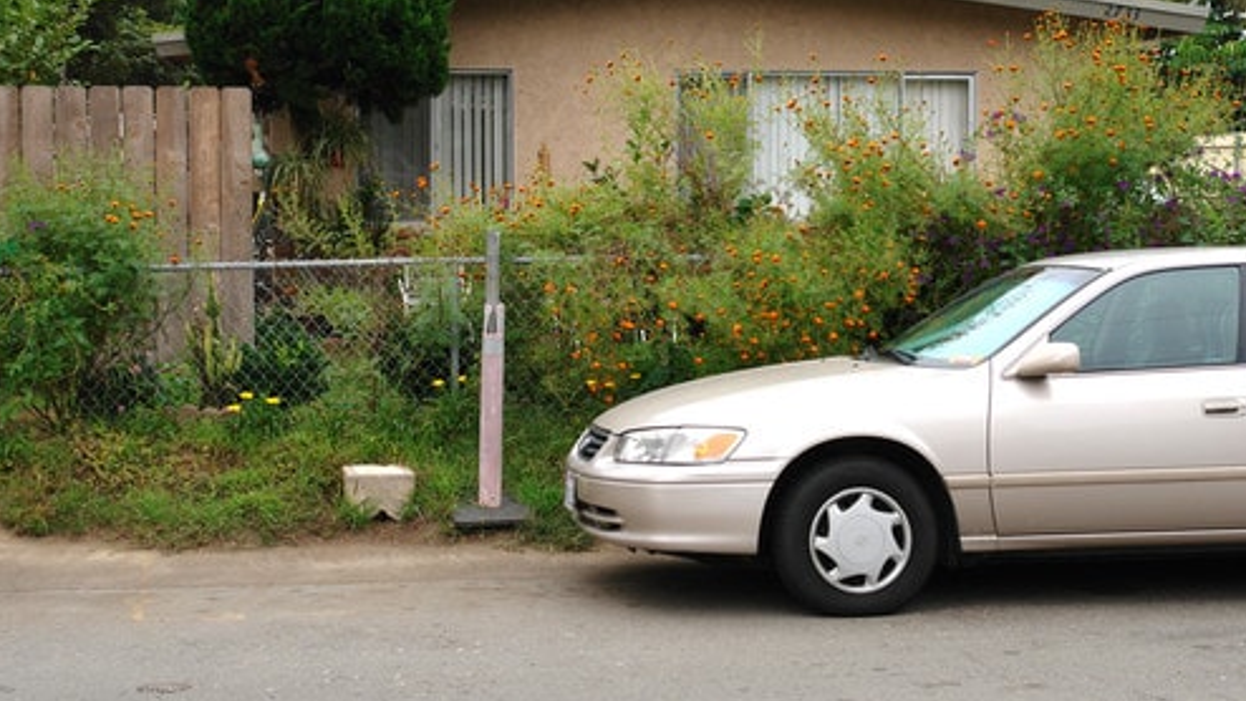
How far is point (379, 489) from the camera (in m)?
7.836
